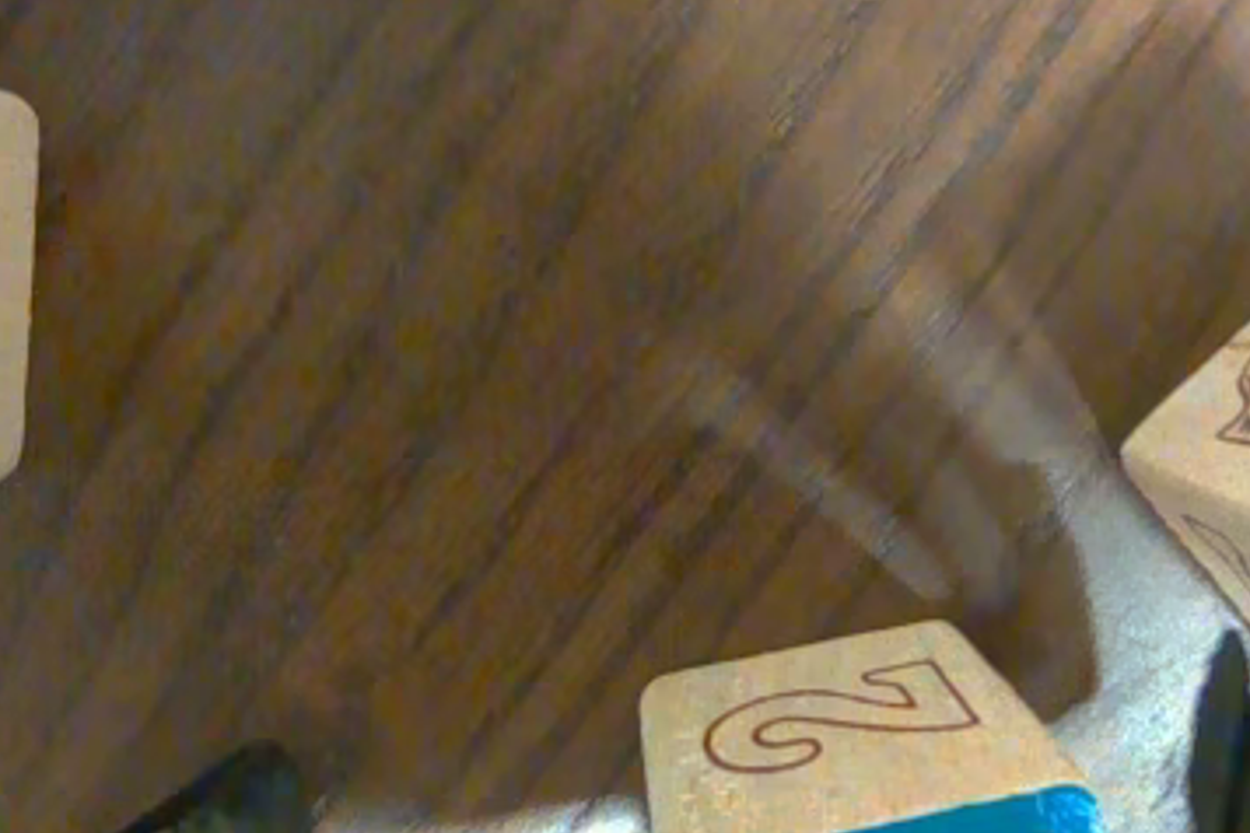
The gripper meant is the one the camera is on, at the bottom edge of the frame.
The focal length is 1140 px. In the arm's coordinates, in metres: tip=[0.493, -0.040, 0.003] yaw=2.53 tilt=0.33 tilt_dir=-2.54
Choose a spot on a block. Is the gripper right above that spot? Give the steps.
Block: pixel (873, 806)
Where the gripper would land: (725, 827)
Error right in the picture ≈ 0.008 m
Error up in the picture ≈ 0.010 m
Picture right, in the arm's axes = (cos(yaw), sin(yaw)) = (cos(2.53), sin(2.53)) = (-0.819, 0.574)
Picture up, in the arm's axes = (-sin(yaw), cos(yaw)) = (-0.574, -0.819)
Move = error right * picture right + error up * picture up = 0.008 * (-0.819, 0.574) + 0.010 * (-0.574, -0.819) = (-0.012, -0.004) m
New position = tip + move = (0.493, -0.040) + (-0.012, -0.004) = (0.481, -0.044) m
Length of the move = sqrt((-0.012)^2 + (-0.004)^2) = 0.013 m
Lined up (within 0.02 m)? 0.013 < 0.02, so yes
